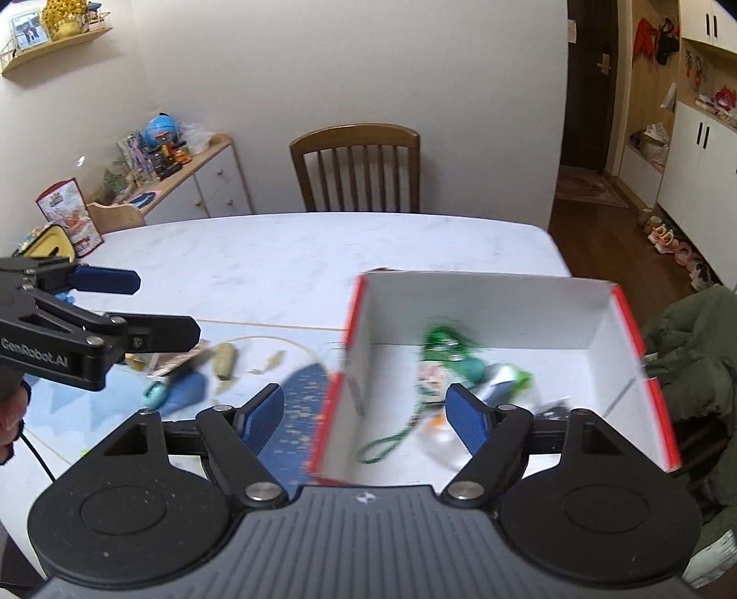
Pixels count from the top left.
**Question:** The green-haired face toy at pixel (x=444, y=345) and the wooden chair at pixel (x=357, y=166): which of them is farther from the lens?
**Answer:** wooden chair

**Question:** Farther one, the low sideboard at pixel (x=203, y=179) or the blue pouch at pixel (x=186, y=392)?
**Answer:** low sideboard

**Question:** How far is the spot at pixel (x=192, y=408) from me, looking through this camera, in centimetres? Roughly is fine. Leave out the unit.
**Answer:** 38

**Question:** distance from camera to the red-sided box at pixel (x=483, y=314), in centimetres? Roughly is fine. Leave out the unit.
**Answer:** 36

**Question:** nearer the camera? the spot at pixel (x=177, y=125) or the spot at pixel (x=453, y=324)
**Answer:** spot at pixel (x=453, y=324)

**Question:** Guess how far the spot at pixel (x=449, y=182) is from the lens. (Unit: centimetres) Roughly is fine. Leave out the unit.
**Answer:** 125

